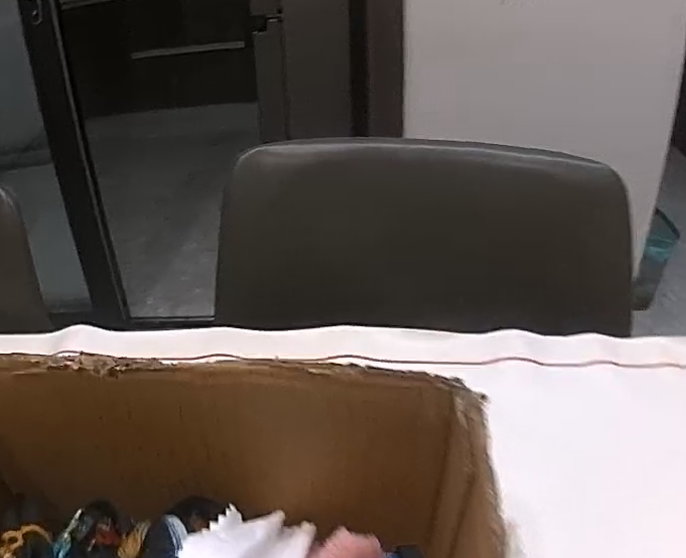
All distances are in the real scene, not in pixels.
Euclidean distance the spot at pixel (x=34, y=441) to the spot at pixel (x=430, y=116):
1105 mm
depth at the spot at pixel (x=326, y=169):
530 mm
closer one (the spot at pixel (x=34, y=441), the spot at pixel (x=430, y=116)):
the spot at pixel (x=34, y=441)
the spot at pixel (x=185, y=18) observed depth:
2923 mm
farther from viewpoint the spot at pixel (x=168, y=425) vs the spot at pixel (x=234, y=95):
the spot at pixel (x=234, y=95)
